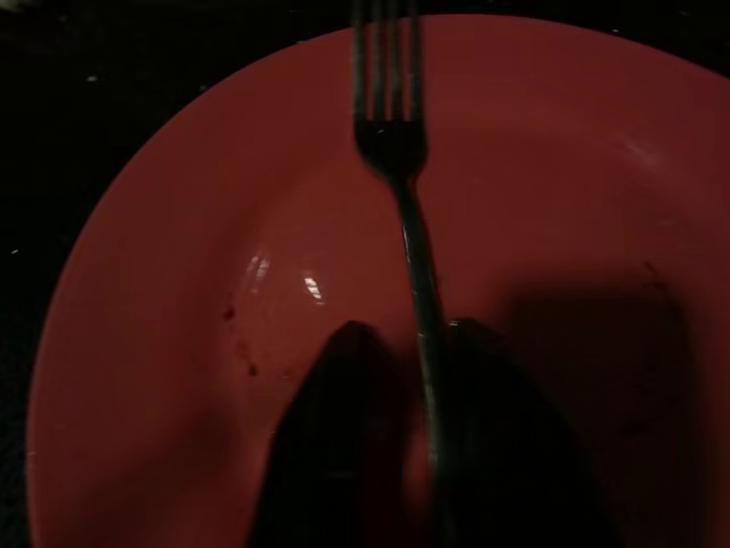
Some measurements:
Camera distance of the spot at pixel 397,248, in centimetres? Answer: Around 12 cm.
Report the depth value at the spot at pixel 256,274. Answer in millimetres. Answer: Around 121 mm.
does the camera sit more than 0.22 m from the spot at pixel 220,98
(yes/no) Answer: No.
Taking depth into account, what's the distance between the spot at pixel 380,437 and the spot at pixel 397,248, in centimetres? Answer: Around 5 cm.
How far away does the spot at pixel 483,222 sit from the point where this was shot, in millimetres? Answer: Around 125 mm.
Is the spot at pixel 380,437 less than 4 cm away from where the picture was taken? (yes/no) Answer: No.
